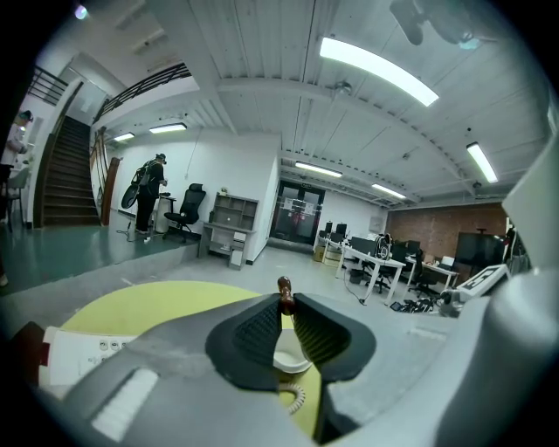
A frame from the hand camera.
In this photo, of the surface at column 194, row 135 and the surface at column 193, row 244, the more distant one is the surface at column 194, row 135.
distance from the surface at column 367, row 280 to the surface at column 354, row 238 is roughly 1.28 m
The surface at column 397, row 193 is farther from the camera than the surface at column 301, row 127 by 0.73 m.
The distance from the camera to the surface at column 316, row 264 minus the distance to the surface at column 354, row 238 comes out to 1.02 m.
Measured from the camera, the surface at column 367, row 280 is 2.73 m away.
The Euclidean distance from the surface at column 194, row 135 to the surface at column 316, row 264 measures 4.55 m.
